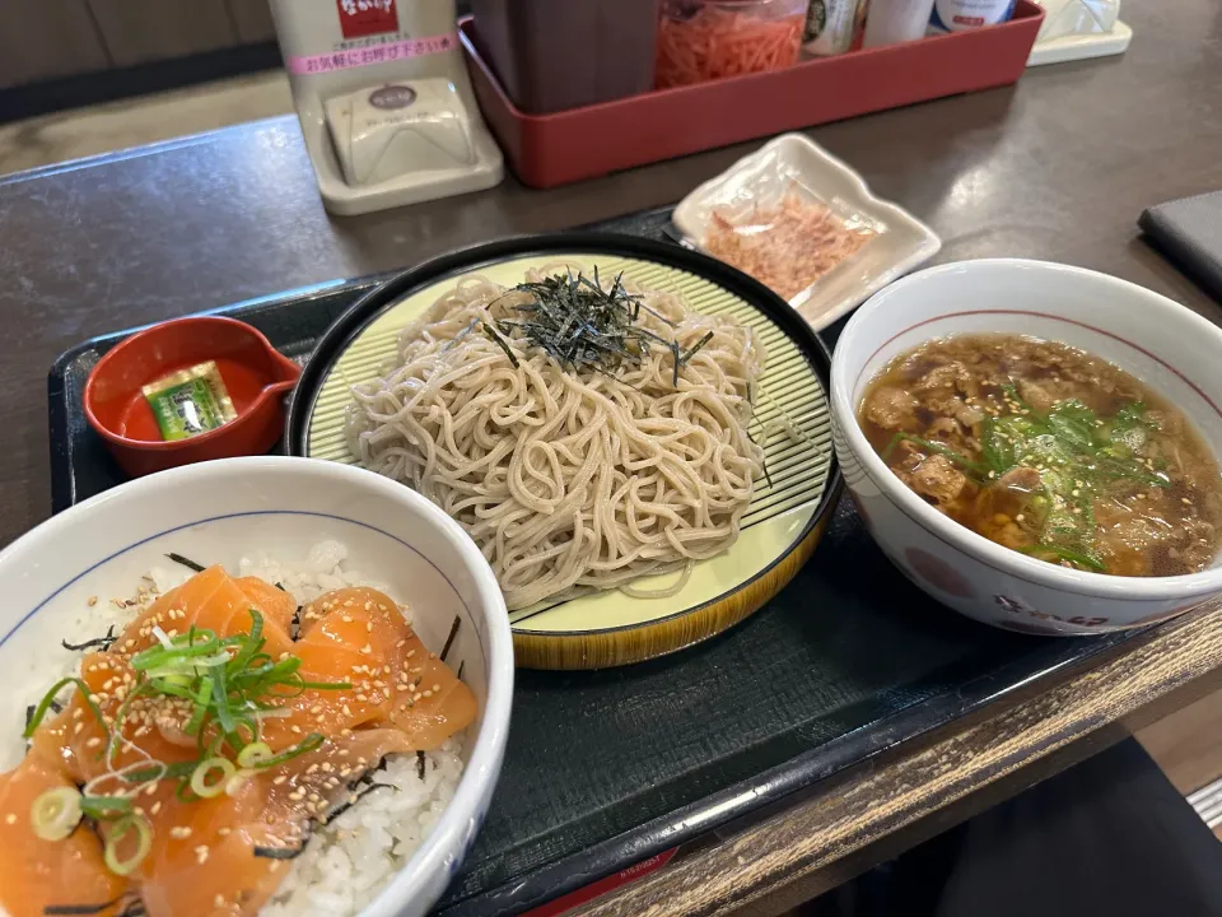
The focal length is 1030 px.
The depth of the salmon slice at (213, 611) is 30.8 cm.
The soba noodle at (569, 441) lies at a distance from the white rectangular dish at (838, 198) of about 24.4 cm.
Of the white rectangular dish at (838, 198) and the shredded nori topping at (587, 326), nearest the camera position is the shredded nori topping.
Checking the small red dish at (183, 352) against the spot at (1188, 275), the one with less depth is the small red dish at (183, 352).
